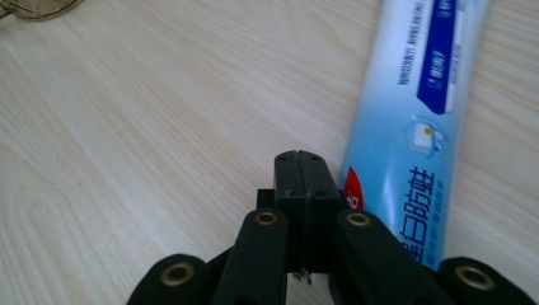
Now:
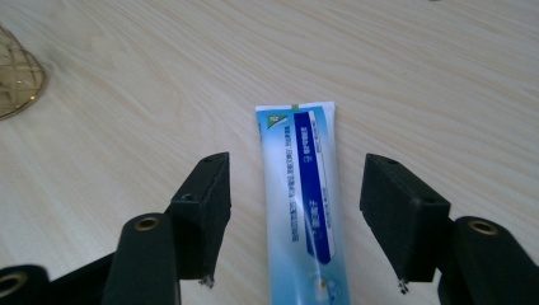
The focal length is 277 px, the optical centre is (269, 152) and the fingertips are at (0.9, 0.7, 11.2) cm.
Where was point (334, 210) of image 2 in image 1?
[465, 69]
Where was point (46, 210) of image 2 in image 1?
[107, 99]
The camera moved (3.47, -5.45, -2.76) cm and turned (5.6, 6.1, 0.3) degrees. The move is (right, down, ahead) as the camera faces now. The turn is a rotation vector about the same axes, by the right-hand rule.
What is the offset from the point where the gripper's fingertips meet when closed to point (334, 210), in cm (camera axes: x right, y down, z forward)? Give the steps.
In image 1: (465, 69)
Lens distortion: small
With the camera's turn undone = (465, 69) rotated by (-5.6, -6.1, -0.3) degrees = (420, 101)
Parallax in y = 101 − 210 = -109 px
Pixels from centre = 101 − 152 = -51 px
Depth = (focal length × move down − pixels from centre × move ahead) / parallax = (277 × (-5.45) − (-51) × (-2.76)) / (-109) = (-1509.65 − 140.76) / (-109) = -1650.41 / (-109) = 15.1 cm
Right of the camera = (x − centre x) × depth / focal length = (334 − 269) × 15.1 / 277 = 3.5 cm
Down from the camera = (y − centre y) × depth / focal length = (210 − 152) × 15.1 / 277 = 3.2 cm
From the fingertips = (right, down, depth) − fingertips = (3.5, 3.2, 15.1) − (0.9, 0.7, 11.2) = (2.6, 2.5, 3.9) cm
Would the fingertips close on that exact spot? no
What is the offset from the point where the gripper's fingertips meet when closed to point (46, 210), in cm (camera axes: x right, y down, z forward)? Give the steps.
In image 1: (107, 99)
Lens distortion: small
With the camera's turn undone = (107, 99) rotated by (-5.6, -6.1, -0.3) degrees = (67, 125)
Parallax in y = 125 − 210 = -85 px
Pixels from centre = 125 − 152 = -27 px
Depth = (focal length × move down − pixels from centre × move ahead) / parallax = (277 × (-5.45) − (-27) × (-2.76)) / (-85) = (-1509.65 − 74.52) / (-85) = -1584.17 / (-85) = 18.6 cm
Right of the camera = (x − centre x) × depth / focal length = (46 − 269) × 18.6 / 277 = -15.0 cm
Down from the camera = (y − centre y) × depth / focal length = (210 − 152) × 18.6 / 277 = 3.9 cm
From the fingertips = (right, down, depth) − fingertips = (-15.0, 3.9, 18.6) − (0.9, 0.7, 11.2) = (-15.9, 3.2, 7.4) cm
Would the fingertips close on that exact spot? no
